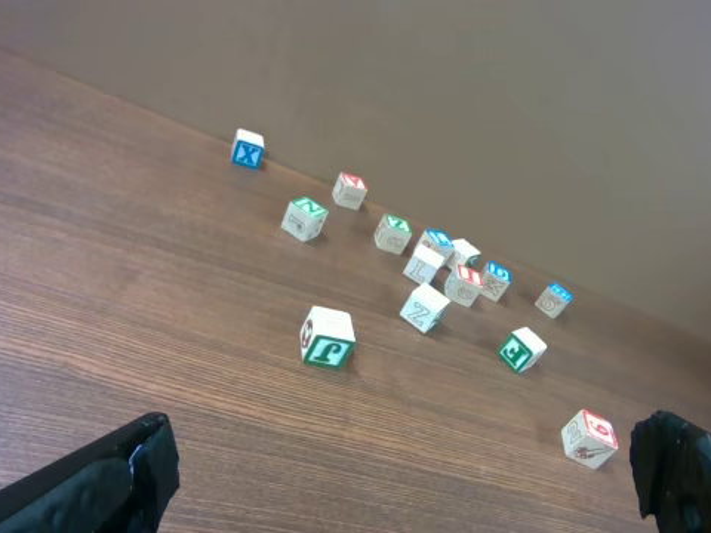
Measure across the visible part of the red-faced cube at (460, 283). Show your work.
Physical size ≈ 3.7 cm
Endpoints: (447, 277), (479, 293)
Apparent size = sqrt((479 - 447)^2 + (293 - 277)^2) = 36 px
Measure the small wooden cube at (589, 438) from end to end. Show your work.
Physical size ≈ 4.2 cm
Endpoints: (571, 457), (606, 422)
Apparent size = sqrt((606 - 571)^2 + (457 - 422)^2) = 49 px
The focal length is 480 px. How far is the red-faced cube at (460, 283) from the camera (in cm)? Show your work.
Depth = focal length * physical size / apparent size = 480 * 3.7 / 36 = 49.3 cm
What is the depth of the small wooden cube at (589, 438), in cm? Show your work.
Depth = focal length * physical size / apparent size = 480 * 4.2 / 49 = 41.1 cm
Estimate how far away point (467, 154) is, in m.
0.61
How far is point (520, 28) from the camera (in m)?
0.53
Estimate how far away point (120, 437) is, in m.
0.08
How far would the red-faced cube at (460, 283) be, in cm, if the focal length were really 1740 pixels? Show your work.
Depth = focal length * physical size / apparent size = 1740 * 3.7 / 36 = 178.8 cm
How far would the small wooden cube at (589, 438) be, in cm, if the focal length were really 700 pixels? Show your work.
Depth = focal length * physical size / apparent size = 700 * 4.2 / 49 = 60.0 cm
